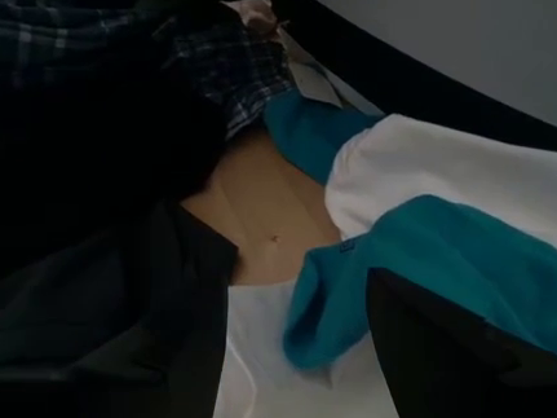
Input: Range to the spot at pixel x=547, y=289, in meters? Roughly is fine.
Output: 0.14 meters.
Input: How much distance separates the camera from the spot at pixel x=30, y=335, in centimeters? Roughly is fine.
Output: 16 centimeters.
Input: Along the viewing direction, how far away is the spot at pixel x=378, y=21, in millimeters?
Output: 235 millimeters.
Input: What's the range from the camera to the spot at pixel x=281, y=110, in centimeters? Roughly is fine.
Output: 32 centimeters.
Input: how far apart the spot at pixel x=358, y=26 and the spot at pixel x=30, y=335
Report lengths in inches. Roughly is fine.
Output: 9 inches.
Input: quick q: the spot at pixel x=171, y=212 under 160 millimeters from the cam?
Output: No.
